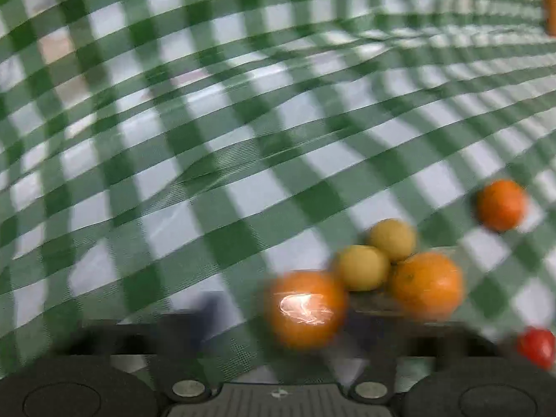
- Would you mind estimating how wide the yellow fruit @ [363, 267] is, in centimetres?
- 2.9 centimetres
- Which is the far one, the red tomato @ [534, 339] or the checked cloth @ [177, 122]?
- the checked cloth
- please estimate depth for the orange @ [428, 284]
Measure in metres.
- 0.135 metres
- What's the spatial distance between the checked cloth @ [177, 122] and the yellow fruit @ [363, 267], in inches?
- 7.1 inches
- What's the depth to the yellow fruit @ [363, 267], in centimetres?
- 15.3 centimetres
